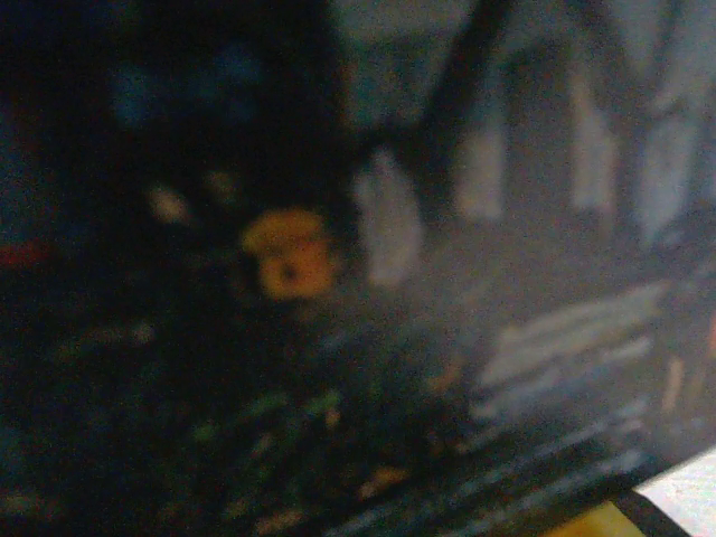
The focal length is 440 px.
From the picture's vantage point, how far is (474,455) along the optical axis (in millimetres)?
30
